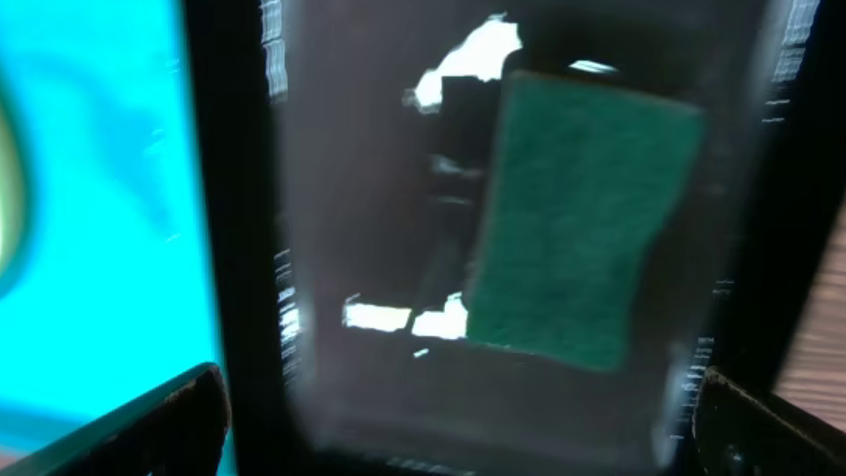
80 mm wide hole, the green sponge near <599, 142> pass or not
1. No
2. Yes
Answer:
2
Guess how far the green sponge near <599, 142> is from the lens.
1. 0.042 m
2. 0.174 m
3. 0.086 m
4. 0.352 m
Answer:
2
